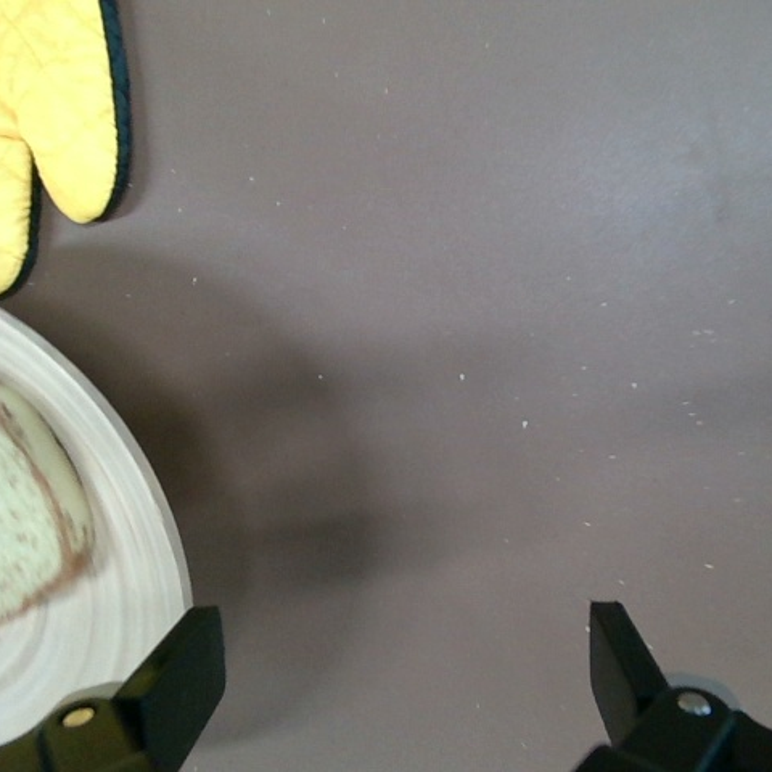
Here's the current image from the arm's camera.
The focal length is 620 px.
[request] State whether the plate at (x=131, y=515) appears left or right of the gripper.
[reply] left
[request] How far ahead along the tool axis is the plate at (x=131, y=515) from the TCP? No need to be exact. Say it as you would aloud.
[reply] thirteen centimetres
